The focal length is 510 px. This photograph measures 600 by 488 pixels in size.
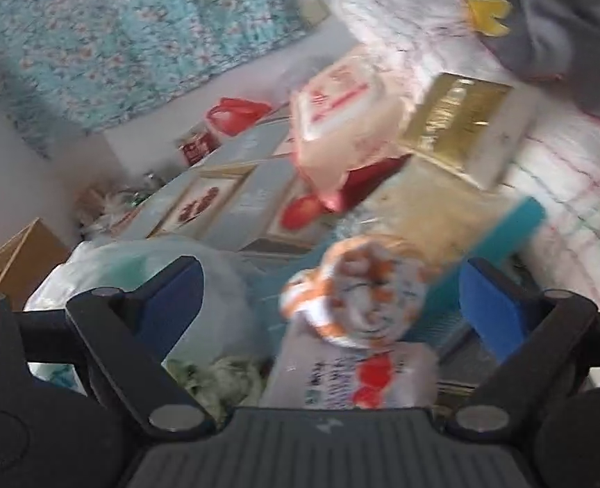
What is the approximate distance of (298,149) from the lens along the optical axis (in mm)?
445

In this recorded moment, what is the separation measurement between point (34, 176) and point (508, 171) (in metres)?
2.086

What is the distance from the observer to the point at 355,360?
0.760 feet

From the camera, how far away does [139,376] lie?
72 millimetres

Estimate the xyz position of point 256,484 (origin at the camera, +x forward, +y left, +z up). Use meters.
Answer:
(0.052, 0.005, -0.026)

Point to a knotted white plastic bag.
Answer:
[212, 297]

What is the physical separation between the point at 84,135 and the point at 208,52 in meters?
0.644

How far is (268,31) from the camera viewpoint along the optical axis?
1813mm

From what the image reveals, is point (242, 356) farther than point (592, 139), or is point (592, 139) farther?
point (242, 356)

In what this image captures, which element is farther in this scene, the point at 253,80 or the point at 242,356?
the point at 253,80

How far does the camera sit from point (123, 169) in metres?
2.120

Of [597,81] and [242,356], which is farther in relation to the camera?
[242,356]

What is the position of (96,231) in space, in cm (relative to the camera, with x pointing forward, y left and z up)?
(196.9, 81.0, 2.9)

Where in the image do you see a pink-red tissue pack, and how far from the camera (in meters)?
[344, 117], 0.426 meters

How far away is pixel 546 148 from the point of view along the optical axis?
0.779 ft

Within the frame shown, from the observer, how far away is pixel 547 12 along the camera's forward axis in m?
0.318

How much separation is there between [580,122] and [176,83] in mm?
1877

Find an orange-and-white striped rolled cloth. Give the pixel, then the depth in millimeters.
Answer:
(357,297), 225 millimeters

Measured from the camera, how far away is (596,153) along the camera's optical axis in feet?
0.707

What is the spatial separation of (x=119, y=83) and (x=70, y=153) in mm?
400
